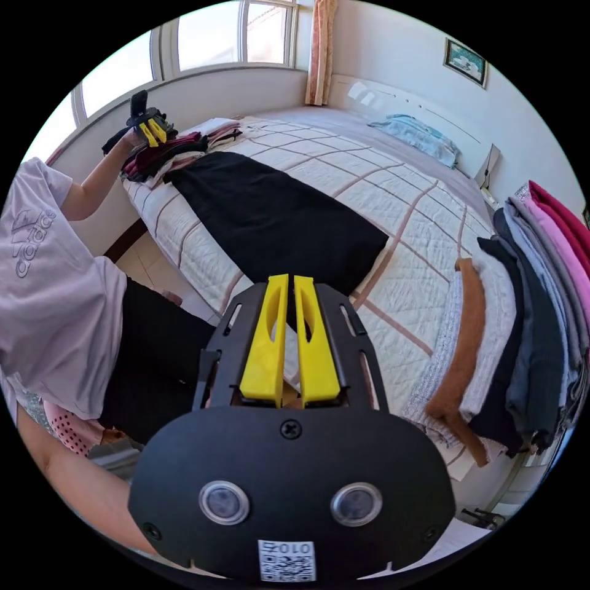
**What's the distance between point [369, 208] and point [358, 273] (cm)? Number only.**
26.0

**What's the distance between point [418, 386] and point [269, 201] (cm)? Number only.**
52.6

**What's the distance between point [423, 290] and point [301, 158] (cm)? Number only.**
63.8

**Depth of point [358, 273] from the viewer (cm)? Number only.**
31.9

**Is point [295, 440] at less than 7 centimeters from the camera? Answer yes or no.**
Yes

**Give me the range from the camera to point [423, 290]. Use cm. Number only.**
33.1

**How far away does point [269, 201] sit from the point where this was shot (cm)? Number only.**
40.6

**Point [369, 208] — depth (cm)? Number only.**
43.2

